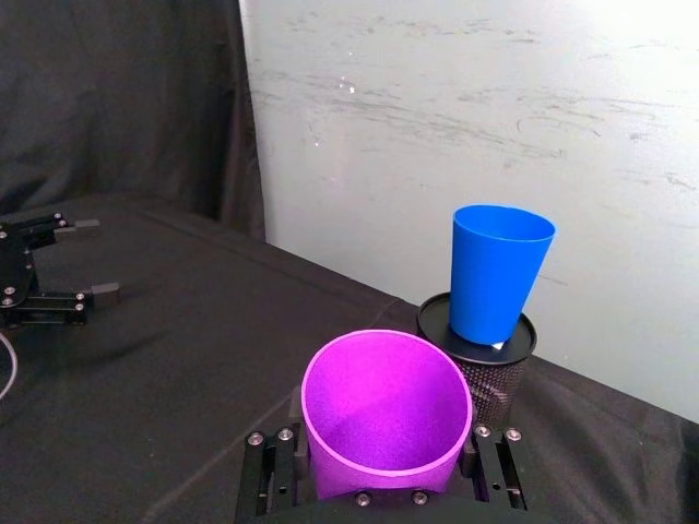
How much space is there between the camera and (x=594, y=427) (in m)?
0.352

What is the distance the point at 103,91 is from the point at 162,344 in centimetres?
51.7

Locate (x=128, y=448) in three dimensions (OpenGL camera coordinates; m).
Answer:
(-0.164, -0.138, -0.318)

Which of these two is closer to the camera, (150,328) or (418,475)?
(418,475)

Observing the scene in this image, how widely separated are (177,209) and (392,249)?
40.2cm

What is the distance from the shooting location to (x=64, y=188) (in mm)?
733

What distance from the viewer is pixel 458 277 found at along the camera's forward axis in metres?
0.284

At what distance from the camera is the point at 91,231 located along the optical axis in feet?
1.236

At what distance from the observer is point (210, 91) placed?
855 mm

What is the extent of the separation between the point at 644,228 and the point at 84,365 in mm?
670

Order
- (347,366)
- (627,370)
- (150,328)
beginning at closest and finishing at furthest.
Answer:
(347,366)
(150,328)
(627,370)

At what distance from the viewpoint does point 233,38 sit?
2.809 ft

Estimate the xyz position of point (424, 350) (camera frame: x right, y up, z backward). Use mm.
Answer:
(28, -32, -157)

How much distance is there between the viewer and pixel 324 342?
0.438 metres

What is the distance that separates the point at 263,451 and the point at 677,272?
0.622 metres

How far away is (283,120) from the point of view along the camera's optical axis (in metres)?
0.915

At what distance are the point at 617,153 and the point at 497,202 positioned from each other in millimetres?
176

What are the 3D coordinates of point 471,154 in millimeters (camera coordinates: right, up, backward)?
(194, 171, -677)

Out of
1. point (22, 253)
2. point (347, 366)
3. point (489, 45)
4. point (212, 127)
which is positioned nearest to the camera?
point (347, 366)

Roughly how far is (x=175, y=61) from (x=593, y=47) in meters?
0.671

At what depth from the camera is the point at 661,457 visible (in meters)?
0.331

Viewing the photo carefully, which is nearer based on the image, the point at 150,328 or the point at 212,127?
the point at 150,328

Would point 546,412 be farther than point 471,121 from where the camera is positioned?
No
